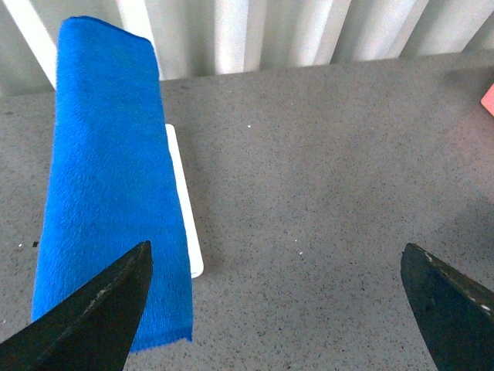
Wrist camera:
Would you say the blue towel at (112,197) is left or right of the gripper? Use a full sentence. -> To center on the blue towel at (112,197), the arm must translate left.
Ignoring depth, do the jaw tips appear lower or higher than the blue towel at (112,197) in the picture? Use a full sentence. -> In the picture, the jaw tips appear lower than the blue towel at (112,197).
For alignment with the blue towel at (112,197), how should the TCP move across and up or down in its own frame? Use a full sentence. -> The sideways and vertical offset from the gripper's axis to the blue towel at (112,197) is 11.6 centimetres left and 5.9 centimetres down.
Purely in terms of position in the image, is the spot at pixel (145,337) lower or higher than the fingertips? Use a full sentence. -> The spot at pixel (145,337) is lower in the image.
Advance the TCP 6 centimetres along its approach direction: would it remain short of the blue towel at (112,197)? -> yes
